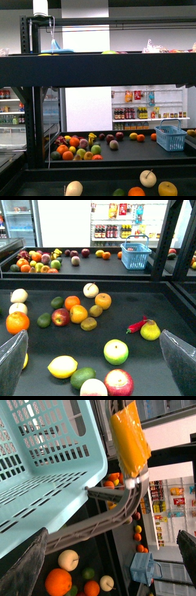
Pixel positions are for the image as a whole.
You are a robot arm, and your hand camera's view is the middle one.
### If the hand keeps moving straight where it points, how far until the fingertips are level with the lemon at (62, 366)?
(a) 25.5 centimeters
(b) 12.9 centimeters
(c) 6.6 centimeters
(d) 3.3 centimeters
a

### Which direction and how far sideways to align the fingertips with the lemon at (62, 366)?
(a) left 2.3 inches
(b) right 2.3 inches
a

